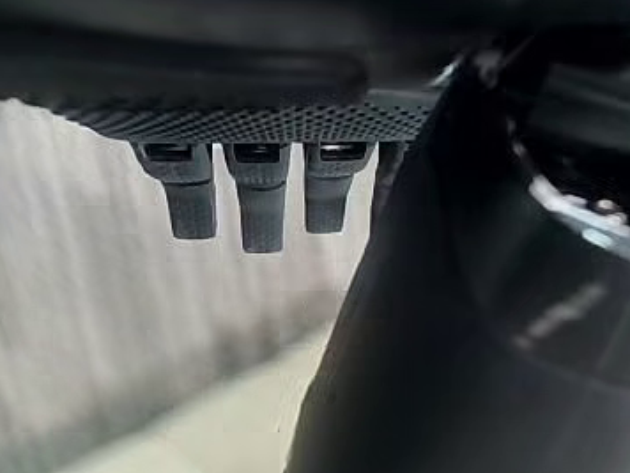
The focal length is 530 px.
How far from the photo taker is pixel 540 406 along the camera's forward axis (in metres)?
0.07

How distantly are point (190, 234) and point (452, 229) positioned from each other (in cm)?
11.8

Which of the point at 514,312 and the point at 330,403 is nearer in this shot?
the point at 514,312

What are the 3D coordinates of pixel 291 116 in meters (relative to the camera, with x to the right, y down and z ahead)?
(-0.004, -0.021, 0.090)

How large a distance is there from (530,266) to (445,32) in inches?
1.19

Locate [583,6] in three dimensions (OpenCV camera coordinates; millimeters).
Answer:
(29, -25, 56)

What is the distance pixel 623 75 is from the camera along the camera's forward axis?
0.06 metres

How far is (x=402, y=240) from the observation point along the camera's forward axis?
80 mm

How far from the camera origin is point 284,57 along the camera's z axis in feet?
0.21

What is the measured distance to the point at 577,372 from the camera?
0.225ft

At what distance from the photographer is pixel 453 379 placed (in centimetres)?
7.7

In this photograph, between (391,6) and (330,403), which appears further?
(330,403)

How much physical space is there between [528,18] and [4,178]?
2.090 feet

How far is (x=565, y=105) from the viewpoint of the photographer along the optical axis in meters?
0.06

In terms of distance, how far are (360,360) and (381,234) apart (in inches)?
0.85

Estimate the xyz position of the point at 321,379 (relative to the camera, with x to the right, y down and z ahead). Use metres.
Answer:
(0.001, 0.026, 0.101)

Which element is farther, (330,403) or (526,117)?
(330,403)

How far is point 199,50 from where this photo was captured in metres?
0.06

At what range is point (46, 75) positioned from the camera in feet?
0.21

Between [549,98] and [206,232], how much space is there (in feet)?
0.42
